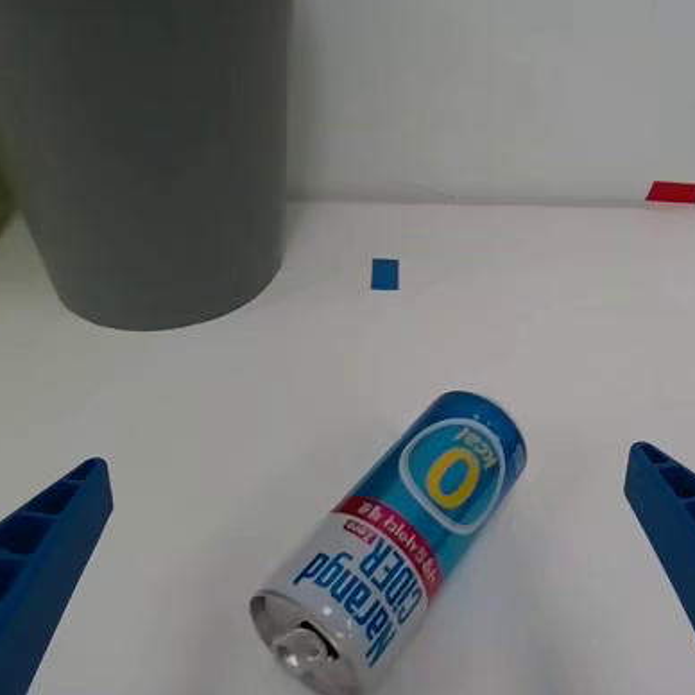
Determine the physical width of the small blue metal drink can at (393, 543).
A. 13 in
B. 7 in
C. 4 in
D. 2 in
D
Next: overall length of the small blue metal drink can at (393, 543).
A. 9 in
B. 5 in
B
For this image, determine the depth of the small blue metal drink can at (393, 543).
A. 10 in
B. 6 in
A
